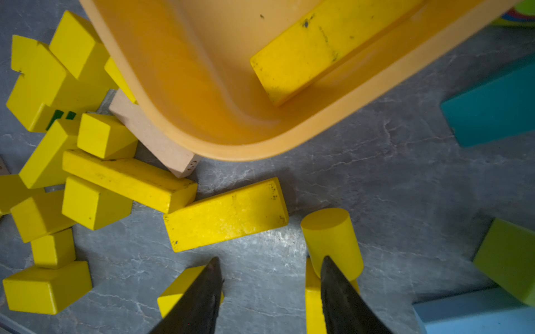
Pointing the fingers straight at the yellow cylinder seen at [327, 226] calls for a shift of 0.032 metres to the right and 0.011 metres up.
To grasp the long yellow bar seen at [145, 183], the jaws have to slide left.
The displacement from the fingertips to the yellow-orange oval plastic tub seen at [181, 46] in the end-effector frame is 0.059 metres to the left, 0.096 metres up and 0.078 metres forward.
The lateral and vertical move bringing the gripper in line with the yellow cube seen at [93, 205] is 0.124 metres to the left and 0.003 metres up.
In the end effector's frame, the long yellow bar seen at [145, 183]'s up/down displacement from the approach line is 0.022 metres up.
